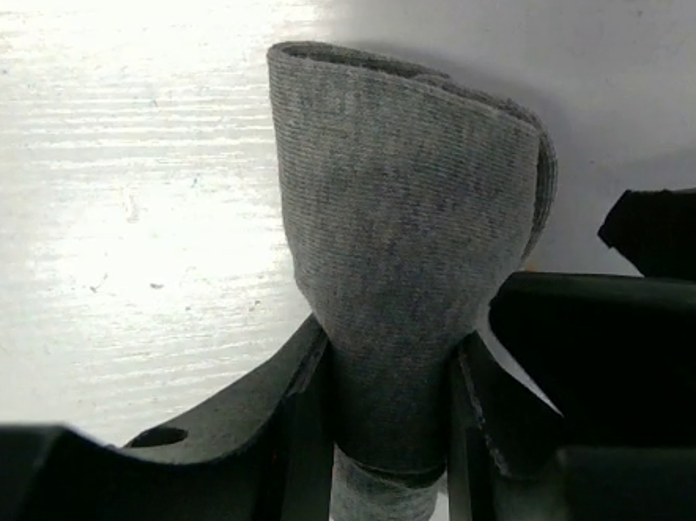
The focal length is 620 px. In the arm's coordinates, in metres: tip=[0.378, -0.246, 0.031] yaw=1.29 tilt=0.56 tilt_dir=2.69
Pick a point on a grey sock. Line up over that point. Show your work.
Grey sock: at (418, 178)
Spot straight below the gripper: (396, 325)
Offset right in the image ≈ 0.003 m
Offset up in the image ≈ 0.041 m
Image right, in the arm's axes = (cos(yaw), sin(yaw)) = (cos(1.29), sin(1.29)) = (0.277, 0.961)
Image up, in the arm's axes = (-sin(yaw), cos(yaw)) = (-0.961, 0.277)
Move = offset right × image right + offset up × image up = 0.003 × (0.277, 0.961) + 0.041 × (-0.961, 0.277) = (-0.039, 0.014) m
Target = tip + move = (0.378, -0.246) + (-0.039, 0.014) = (0.339, -0.232) m
Length of the move = √((-0.039)² + 0.014²) = 0.041 m
Lined up before moving (within 0.02 m)? 0.041 ≥ 0.02, so no
